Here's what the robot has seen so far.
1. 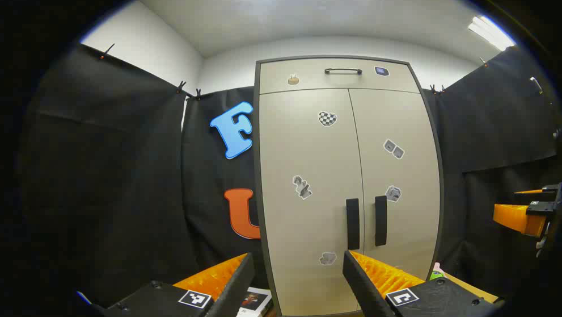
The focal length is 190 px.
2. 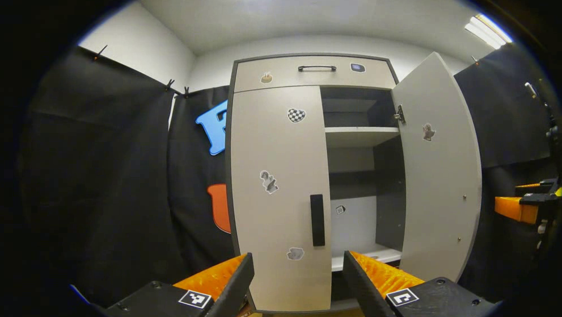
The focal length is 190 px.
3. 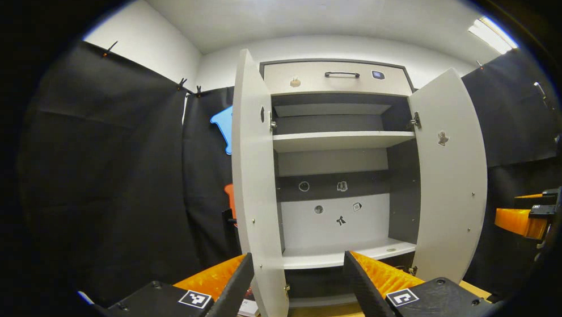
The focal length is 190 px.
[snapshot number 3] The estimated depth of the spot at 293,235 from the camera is 26.8 in.
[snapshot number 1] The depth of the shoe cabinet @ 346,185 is 16.7 in.
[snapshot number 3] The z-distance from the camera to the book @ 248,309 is 17.3 in.
